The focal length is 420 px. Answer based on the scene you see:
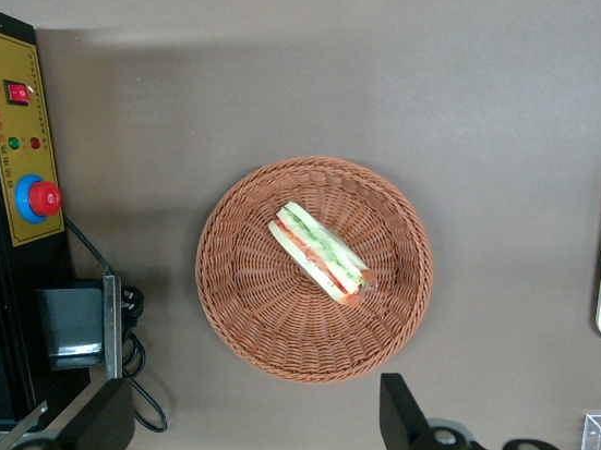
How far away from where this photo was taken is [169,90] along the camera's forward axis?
0.55 metres

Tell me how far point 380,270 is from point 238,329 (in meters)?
0.20

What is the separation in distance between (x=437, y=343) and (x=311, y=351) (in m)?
0.18

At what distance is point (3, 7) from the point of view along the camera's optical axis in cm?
54.3

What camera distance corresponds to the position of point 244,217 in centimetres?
55.1

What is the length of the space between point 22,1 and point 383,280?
572mm

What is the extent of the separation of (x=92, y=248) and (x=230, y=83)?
0.29 meters

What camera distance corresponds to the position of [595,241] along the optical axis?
0.55 metres

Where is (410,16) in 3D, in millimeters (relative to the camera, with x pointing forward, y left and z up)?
(512, -133, 251)

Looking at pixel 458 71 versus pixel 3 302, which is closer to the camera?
pixel 3 302

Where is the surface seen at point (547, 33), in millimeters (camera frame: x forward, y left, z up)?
(505, -297, 231)

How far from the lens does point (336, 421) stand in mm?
619

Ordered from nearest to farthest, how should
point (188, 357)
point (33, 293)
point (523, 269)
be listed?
point (33, 293)
point (523, 269)
point (188, 357)

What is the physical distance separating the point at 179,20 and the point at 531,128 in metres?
0.46

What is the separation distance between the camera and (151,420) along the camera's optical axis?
0.63 m

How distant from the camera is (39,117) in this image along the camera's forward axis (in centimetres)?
53.0

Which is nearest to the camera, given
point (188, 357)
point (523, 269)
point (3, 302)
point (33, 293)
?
point (3, 302)

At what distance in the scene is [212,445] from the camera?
63.9 centimetres

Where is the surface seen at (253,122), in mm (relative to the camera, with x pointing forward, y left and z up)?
(547, 59, 130)

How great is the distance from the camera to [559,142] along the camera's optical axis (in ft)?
1.73

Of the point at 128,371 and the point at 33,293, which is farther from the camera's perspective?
the point at 128,371

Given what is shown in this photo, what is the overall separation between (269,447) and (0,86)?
1.917ft
